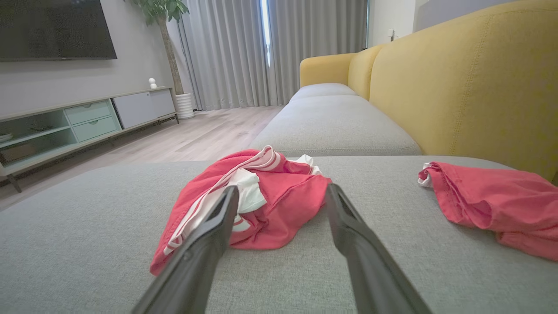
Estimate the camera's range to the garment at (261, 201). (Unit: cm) Somewhere near 23.7 cm.
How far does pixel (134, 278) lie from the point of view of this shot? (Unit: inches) Estimated at 9.1 in.
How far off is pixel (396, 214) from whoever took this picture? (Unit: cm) Maybe 27.8 cm.
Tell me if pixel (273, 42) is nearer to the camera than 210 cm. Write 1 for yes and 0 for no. 0
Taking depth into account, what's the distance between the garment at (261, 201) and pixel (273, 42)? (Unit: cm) ~375.4 cm
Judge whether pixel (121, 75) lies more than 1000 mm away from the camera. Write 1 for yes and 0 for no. 1
